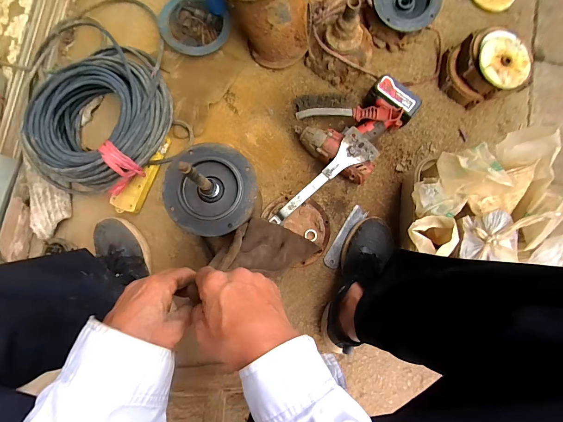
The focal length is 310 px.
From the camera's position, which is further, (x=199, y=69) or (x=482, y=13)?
(x=482, y=13)

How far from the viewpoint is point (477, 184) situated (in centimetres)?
51.3

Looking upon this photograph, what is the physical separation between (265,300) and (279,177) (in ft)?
1.399

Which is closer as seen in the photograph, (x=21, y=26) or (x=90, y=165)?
(x=90, y=165)

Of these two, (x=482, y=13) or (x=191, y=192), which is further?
(x=482, y=13)

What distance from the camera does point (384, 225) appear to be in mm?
639

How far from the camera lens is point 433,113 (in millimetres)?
736

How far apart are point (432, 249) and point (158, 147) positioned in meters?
0.558

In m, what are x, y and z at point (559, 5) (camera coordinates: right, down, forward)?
(0.710, -0.527, 0.786)

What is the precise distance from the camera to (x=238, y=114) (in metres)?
0.704

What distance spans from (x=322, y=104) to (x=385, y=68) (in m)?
0.197

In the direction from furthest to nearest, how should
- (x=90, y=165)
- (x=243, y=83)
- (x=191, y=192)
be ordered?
1. (x=243, y=83)
2. (x=90, y=165)
3. (x=191, y=192)

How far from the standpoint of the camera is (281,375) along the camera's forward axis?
0.244 meters

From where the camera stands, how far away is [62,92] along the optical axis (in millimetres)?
627

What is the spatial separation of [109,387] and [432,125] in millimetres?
773

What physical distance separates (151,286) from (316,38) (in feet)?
2.061

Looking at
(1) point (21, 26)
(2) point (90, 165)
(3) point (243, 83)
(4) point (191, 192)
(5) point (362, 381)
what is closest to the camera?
(4) point (191, 192)

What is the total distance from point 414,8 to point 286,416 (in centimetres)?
82.0

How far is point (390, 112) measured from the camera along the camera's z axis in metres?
0.639

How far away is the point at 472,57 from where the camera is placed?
2.209ft

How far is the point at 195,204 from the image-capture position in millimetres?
490

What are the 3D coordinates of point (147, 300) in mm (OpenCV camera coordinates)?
(-134, 90, 306)

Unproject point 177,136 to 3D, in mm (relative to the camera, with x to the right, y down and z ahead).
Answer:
(-234, -167, 688)
